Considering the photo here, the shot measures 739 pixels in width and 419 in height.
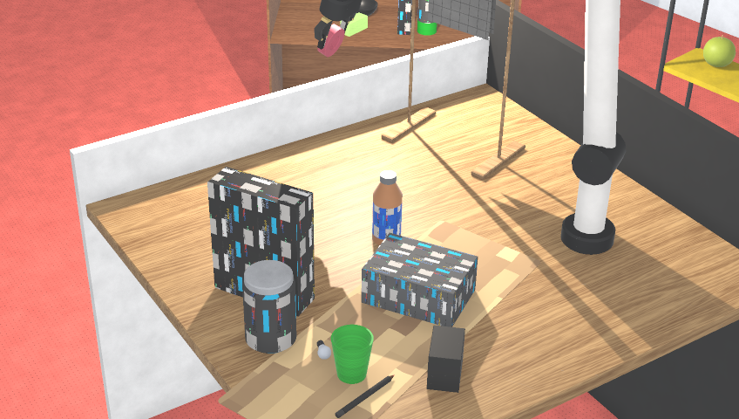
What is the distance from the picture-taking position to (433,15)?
238.7cm

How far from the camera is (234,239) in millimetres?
2006

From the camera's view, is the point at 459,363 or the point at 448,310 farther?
the point at 448,310

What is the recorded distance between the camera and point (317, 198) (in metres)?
2.336

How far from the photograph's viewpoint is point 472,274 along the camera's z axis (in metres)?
2.053

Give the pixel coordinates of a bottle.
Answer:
(386, 207)

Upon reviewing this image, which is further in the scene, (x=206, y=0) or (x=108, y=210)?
(x=206, y=0)

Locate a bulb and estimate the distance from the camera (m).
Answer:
[323, 350], 1.924 m

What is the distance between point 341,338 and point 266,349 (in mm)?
132

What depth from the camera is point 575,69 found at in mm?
2464

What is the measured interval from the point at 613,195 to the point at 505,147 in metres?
0.260

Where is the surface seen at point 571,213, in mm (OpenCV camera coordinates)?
(393, 8, 2306)

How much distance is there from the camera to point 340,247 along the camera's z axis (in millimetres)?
2200

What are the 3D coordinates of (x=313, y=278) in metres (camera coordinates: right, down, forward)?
(-0.097, 0.118, 2.040)

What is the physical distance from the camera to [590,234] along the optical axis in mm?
2187

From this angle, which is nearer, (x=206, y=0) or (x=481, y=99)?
(x=481, y=99)

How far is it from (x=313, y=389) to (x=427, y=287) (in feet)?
0.866

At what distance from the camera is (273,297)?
1.879 meters

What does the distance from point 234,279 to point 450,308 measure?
0.378 metres
